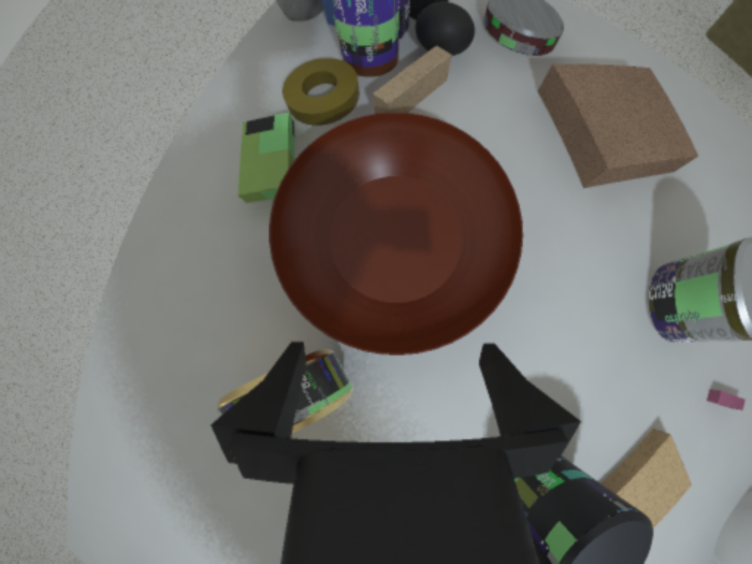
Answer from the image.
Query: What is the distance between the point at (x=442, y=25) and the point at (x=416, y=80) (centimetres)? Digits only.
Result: 6.6
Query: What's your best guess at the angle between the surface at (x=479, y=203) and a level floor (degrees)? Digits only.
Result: 43
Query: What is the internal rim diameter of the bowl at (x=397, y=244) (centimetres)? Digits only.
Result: 16.7
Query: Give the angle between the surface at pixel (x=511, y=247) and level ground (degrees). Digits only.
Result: 60
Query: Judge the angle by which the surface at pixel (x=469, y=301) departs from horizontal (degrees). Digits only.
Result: 46
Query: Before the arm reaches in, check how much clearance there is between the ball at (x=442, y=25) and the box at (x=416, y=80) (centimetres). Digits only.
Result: 0.8
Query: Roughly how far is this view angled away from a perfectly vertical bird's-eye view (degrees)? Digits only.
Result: 9
